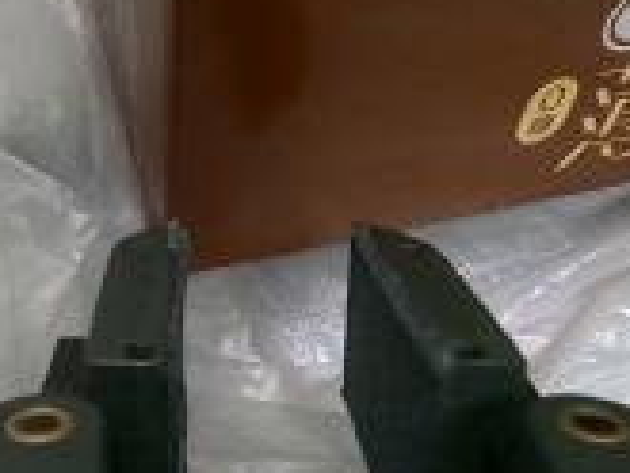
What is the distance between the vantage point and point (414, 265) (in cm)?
9.3

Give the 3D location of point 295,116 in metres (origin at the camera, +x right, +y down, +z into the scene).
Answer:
(-0.003, -0.014, 0.097)

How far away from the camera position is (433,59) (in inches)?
3.79

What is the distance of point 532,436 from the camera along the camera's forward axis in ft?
0.236

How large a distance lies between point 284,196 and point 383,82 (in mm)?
23

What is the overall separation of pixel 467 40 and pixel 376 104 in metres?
0.012

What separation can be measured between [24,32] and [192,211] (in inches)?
3.04

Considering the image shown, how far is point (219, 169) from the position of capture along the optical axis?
101mm

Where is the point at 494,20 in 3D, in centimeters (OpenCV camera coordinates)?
(1.9, -2.3, 9.4)

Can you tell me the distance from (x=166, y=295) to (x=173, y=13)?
2.9 centimetres

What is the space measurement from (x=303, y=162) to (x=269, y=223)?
0.015 meters

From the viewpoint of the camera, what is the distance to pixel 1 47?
0.161 m

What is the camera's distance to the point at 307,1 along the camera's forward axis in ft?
0.283

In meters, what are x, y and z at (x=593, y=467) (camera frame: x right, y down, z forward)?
(0.021, 0.018, 0.068)

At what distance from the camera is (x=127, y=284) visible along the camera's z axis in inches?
3.40

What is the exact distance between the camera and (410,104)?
0.101 metres

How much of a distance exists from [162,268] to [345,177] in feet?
0.105

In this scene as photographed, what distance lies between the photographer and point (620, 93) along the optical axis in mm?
132
